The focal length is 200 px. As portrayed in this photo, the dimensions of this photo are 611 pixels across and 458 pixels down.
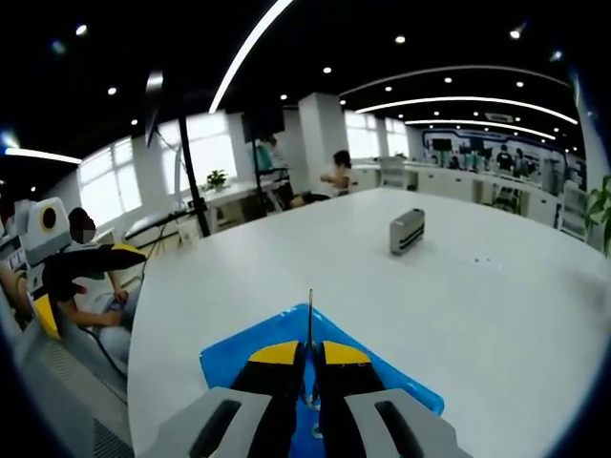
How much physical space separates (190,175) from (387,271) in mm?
819

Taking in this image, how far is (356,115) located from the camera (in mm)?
4686

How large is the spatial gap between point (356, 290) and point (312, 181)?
167.46 inches

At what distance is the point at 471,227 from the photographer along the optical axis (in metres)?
0.436

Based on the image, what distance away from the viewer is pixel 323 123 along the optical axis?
3.479 meters

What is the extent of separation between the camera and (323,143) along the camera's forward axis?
142.11 inches

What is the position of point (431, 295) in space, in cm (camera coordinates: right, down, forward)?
(17.9, 7.3, 24.8)

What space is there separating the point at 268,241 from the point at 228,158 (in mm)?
4177

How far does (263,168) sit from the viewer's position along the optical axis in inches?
69.90

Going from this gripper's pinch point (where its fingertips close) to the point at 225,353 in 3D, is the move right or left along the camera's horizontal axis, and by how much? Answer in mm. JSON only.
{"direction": "left", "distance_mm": 81}

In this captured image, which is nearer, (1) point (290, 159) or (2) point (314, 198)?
(2) point (314, 198)

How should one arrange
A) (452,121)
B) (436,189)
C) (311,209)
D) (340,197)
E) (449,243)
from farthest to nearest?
(452,121), (436,189), (340,197), (311,209), (449,243)

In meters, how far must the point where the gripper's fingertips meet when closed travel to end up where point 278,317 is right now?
0.072

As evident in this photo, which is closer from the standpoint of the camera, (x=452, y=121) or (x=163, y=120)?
(x=163, y=120)

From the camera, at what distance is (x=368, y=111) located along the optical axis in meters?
4.770

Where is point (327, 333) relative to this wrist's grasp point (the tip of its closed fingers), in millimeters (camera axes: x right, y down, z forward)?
(14, 19, 46)

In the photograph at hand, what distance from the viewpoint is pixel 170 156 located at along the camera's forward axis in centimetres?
317.0

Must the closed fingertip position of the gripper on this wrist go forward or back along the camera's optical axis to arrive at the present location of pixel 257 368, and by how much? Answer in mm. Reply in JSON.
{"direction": "back", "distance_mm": 56}

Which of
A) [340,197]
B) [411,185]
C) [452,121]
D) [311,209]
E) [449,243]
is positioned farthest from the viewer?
[452,121]

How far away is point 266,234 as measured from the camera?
579mm

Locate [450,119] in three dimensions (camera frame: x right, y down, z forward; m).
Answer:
(4.219, -3.739, 3.983)

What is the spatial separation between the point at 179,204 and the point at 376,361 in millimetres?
733

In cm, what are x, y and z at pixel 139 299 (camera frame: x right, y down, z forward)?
(-36.9, 11.8, 31.8)

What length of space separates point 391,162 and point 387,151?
11.712 ft

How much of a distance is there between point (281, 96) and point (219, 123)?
1.492 m

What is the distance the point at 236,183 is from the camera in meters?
3.894

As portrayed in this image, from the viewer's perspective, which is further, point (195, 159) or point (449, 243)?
point (195, 159)
